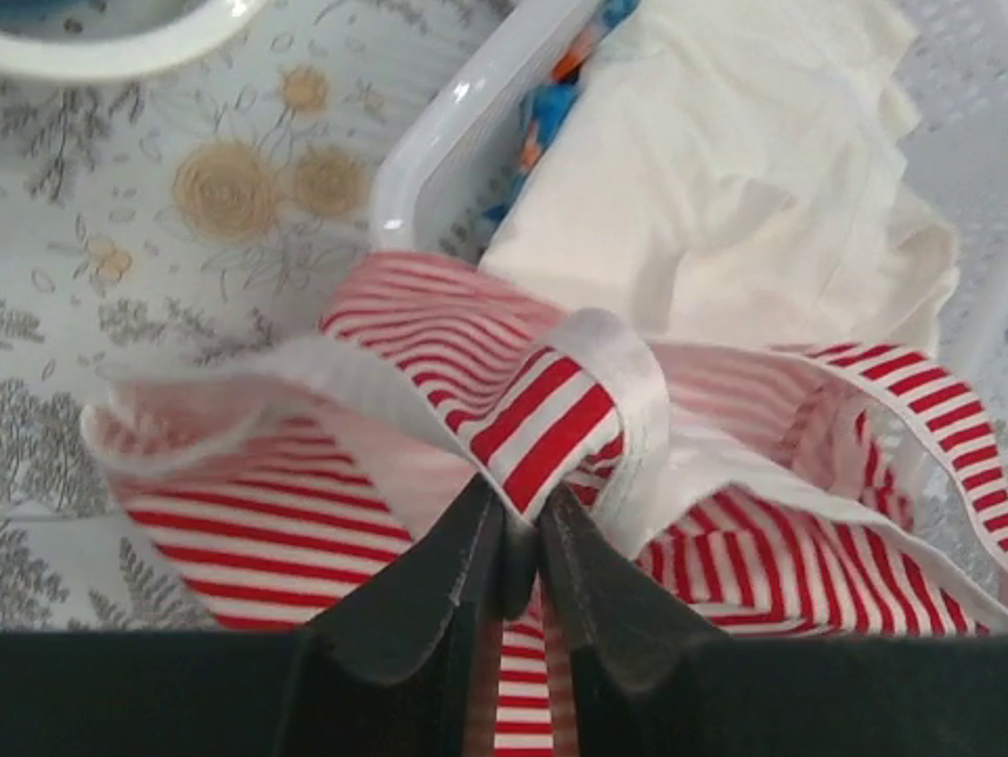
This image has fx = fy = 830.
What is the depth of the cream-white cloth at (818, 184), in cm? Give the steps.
Actual span ≈ 19.8 cm
Opposite edges: (592, 61), (955, 259)
Apparent span = √((955 - 592)² + (259 - 61)²) = 413 px
Depth = focal length · actual span / apparent span = 830 · 19.8 / 413 = 39.8 cm
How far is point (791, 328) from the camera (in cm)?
39.9
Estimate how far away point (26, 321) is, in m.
0.289
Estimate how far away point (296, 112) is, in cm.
33.8
